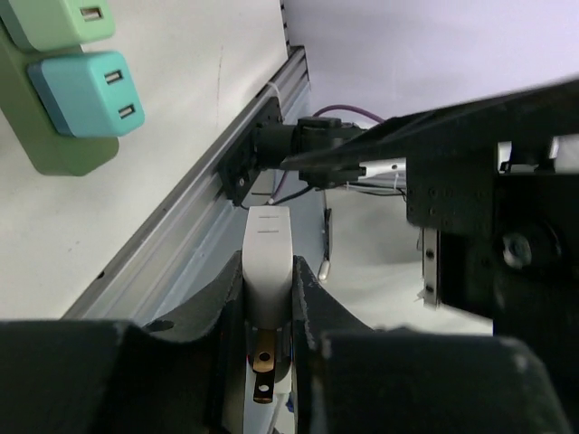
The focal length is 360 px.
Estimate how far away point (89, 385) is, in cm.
3.1
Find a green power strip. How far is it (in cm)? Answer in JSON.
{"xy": [55, 154], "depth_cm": 20.8}
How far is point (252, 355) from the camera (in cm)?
11.4
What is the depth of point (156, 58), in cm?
31.2
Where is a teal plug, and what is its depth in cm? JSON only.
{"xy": [87, 92], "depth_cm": 17.5}
